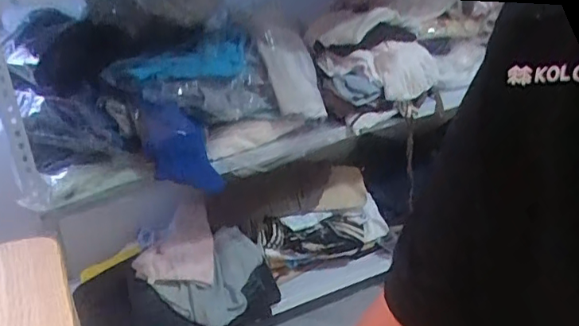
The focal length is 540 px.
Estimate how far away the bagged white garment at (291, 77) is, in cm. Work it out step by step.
Edges: (275, 25), (306, 116)
Real span ≈ 23.5 cm
Span in the image = √((306 − 275)² + (116 − 25)²) = 96 px
Distance from the camera = focal length × real span / span in the image = 540 × 23.5 / 96 = 132.2 cm
